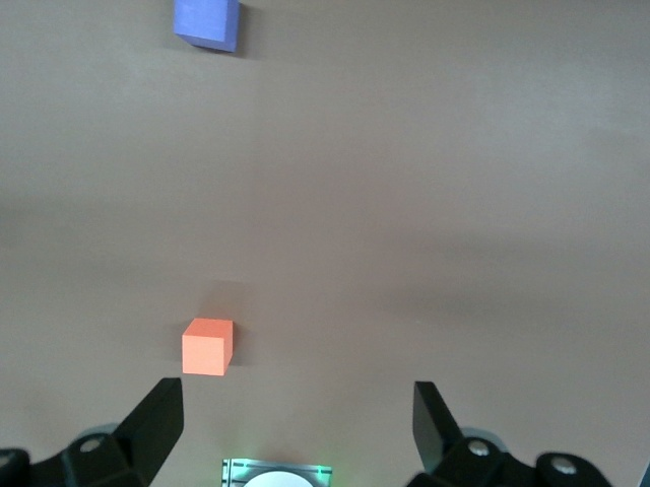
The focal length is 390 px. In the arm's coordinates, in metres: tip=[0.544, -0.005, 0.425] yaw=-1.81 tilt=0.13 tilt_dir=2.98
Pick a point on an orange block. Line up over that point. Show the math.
Orange block: at (206, 337)
Going straight down, the gripper lands at: (313, 214)
Offset right in the picture ~ -0.158 m
Offset up in the picture ~ -0.168 m
Picture right, in the arm's axes = (cos(yaw), sin(yaw)) = (cos(-1.81), sin(-1.81)) = (-0.237, -0.972)
Picture up, in the arm's axes = (-sin(yaw), cos(yaw)) = (0.972, -0.237)
Move = offset right * picture right + offset up * picture up = -0.158 * (-0.237, -0.972) + (-0.168) * (0.972, -0.237) = (-0.126, 0.193) m
Target = tip + move = (0.544, -0.005) + (-0.126, 0.193) = (0.418, 0.188) m
Length of the move = sqrt((-0.126)**2 + 0.193**2) = 0.230 m
Lined up before the move (within 0.02 m)? 0.230 >= 0.02, so no
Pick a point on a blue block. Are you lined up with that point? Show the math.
Blue block: at (204, 22)
Going straight down, the gripper lands at: (313, 214)
Offset right in the picture ~ -0.120 m
Offset up in the picture ~ 0.237 m
Picture right, in the arm's axes = (cos(yaw), sin(yaw)) = (cos(-1.81), sin(-1.81)) = (-0.237, -0.972)
Picture up, in the arm's axes = (-sin(yaw), cos(yaw)) = (0.972, -0.237)
Move = offset right * picture right + offset up * picture up = -0.120 * (-0.237, -0.972) + 0.237 * (0.972, -0.237) = (0.259, 0.060) m
Target = tip + move = (0.544, -0.005) + (0.259, 0.060) = (0.803, 0.055) m
Length of the move = sqrt(0.259**2 + 0.060**2) = 0.266 m
Lined up (within 0.02 m)? 0.266 >= 0.02, so no
